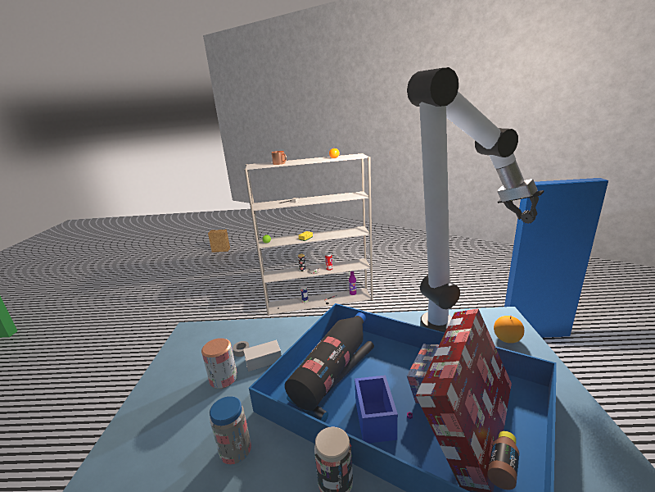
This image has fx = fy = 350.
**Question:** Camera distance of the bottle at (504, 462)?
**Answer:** Roughly 59.9 centimeters

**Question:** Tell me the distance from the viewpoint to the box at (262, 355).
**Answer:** Roughly 96.5 centimeters

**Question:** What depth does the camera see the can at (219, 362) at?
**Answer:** Roughly 88.1 centimeters

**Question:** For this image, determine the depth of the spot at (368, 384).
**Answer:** Roughly 81.1 centimeters

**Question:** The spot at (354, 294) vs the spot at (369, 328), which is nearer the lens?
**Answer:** The spot at (369, 328)

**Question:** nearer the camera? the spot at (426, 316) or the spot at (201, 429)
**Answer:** The spot at (201, 429)

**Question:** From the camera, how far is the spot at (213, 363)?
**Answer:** Roughly 87.8 centimeters

